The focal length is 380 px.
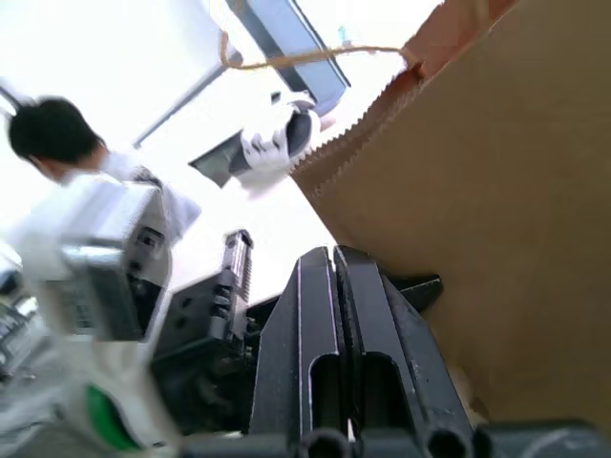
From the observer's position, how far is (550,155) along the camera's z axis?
0.09 meters

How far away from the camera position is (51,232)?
9.2 cm

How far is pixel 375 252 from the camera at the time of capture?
0.10 metres

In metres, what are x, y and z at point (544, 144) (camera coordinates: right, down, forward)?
(0.056, -0.019, 0.085)

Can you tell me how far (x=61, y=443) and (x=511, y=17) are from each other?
0.618 feet

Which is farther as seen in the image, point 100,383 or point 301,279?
point 100,383

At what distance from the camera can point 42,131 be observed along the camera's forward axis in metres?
0.87

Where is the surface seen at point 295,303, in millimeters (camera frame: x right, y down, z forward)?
(-1, 14, 73)

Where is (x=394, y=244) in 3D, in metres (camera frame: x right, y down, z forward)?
(0.024, 0.004, 0.096)

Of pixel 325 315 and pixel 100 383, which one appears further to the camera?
pixel 100 383

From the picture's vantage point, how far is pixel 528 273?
0.315 feet

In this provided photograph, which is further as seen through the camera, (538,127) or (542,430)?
(538,127)

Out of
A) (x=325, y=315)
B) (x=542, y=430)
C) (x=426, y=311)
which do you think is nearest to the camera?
(x=542, y=430)

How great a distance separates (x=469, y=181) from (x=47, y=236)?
105 millimetres

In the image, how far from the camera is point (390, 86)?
10.5cm

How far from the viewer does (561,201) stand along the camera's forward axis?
85 millimetres

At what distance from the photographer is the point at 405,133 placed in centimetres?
8.9

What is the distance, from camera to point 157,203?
118 mm

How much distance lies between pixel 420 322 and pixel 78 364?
10.2 cm

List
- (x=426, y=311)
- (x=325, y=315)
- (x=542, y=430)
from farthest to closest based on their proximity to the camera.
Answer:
(x=426, y=311) → (x=325, y=315) → (x=542, y=430)

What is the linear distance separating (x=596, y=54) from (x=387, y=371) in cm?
7.7

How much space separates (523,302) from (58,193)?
0.422ft
